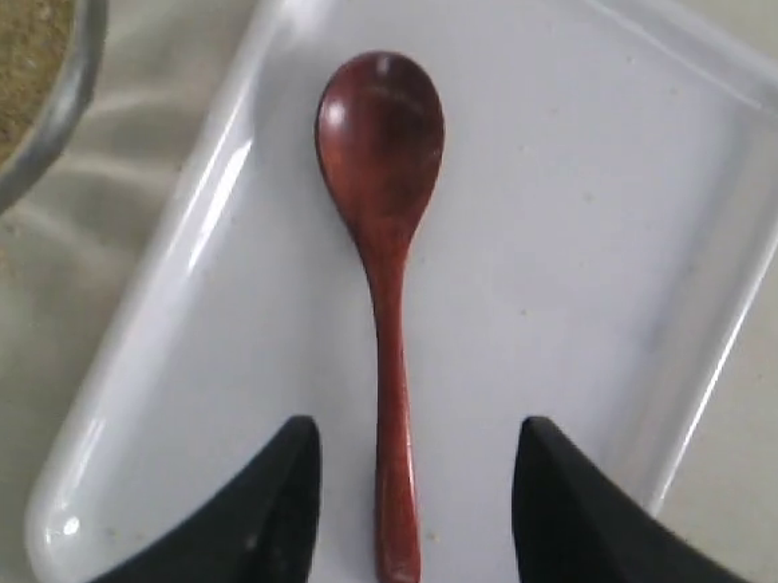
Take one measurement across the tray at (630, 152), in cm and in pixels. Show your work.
Actual size ≈ 19.9 cm
Edge pixels: (167, 207), (684, 447)
Size in pixels = √((684 − 167)² + (447 − 207)²) = 570 px
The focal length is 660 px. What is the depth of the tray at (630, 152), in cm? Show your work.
Depth = focal length × actual size / size in pixels = 660 × 19.9 / 570 = 23.0 cm
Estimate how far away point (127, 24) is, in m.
0.211
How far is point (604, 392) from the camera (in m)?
0.245
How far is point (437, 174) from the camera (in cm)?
22.0
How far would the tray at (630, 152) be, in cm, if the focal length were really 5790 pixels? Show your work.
Depth = focal length × actual size / size in pixels = 5790 × 19.9 / 570 = 202.1 cm
